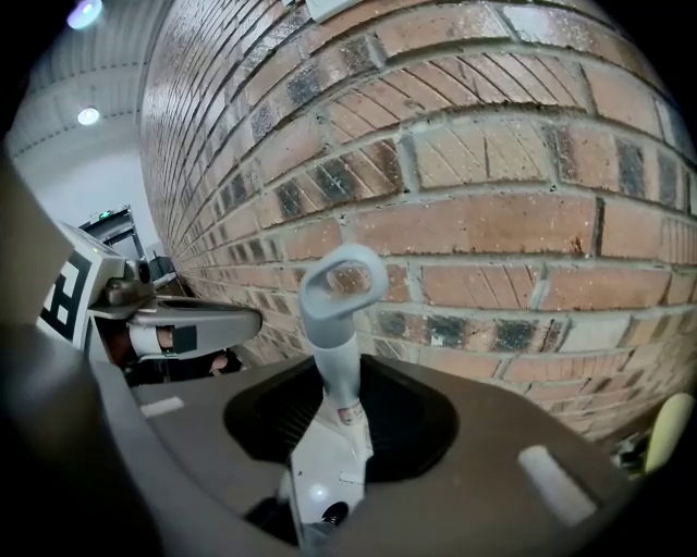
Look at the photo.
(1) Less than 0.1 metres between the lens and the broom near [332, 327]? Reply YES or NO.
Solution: YES
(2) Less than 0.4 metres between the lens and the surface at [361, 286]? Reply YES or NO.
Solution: YES
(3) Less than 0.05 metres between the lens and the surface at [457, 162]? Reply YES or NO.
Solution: NO
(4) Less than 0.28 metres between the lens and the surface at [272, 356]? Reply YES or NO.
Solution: NO
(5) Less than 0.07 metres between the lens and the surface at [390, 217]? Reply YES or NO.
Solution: NO
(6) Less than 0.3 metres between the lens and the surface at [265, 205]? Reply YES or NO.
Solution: YES
